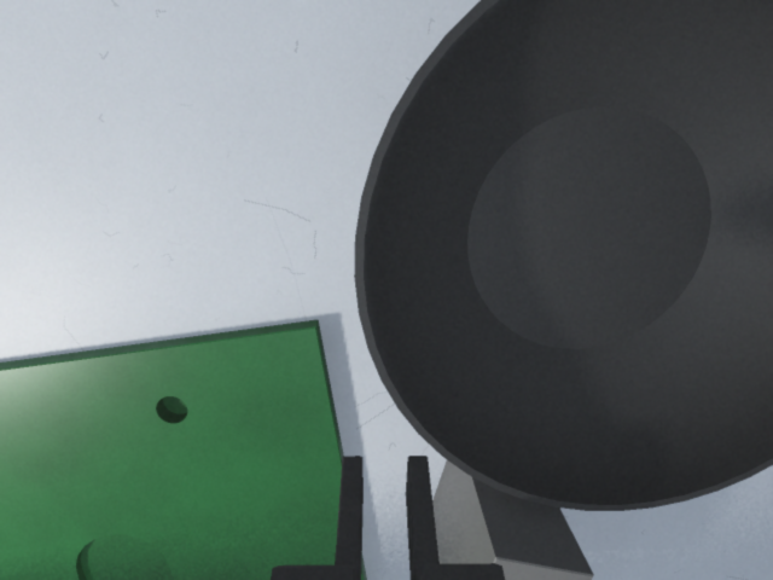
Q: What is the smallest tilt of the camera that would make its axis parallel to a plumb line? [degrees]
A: 18
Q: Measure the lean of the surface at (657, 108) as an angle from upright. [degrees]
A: 65
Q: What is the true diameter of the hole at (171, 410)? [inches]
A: 0.6
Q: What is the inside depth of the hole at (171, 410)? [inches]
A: 0.3
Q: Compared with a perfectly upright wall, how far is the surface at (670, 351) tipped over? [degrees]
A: 65
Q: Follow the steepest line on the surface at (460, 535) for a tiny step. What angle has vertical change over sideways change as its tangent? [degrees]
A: 90
